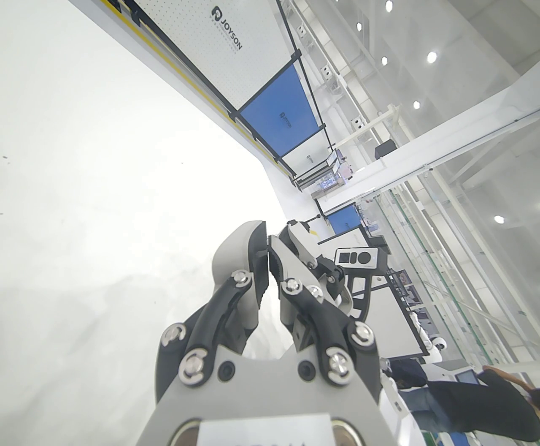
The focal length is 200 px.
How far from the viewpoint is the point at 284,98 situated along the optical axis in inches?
89.85

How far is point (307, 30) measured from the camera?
12.201 feet

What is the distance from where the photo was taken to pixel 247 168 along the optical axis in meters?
0.61

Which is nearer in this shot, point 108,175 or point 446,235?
point 108,175

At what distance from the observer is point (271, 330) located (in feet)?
1.17

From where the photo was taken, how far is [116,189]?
220 millimetres

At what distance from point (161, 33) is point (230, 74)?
0.64 metres

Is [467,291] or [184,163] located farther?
[467,291]

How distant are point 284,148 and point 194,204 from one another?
3145 millimetres

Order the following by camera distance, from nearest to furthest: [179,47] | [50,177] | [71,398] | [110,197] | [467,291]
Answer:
1. [71,398]
2. [50,177]
3. [110,197]
4. [179,47]
5. [467,291]

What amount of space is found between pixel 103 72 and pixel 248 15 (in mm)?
1915

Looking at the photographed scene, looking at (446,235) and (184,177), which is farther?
(446,235)

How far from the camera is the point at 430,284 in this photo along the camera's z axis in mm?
4142

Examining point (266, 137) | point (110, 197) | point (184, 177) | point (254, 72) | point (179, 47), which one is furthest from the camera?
point (266, 137)

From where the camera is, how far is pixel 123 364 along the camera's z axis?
0.16m

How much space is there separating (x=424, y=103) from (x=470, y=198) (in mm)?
1748

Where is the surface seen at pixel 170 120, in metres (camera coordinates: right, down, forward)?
(-0.177, -0.218, 0.367)

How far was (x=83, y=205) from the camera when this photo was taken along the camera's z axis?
0.18 m

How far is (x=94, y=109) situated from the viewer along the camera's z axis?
233 mm

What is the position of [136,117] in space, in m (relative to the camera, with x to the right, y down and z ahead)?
(-0.194, -0.181, 0.293)

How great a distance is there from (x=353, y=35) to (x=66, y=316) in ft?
18.84

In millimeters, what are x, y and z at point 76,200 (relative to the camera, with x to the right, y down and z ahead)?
(-178, -33, 181)

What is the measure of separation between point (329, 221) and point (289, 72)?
2717mm
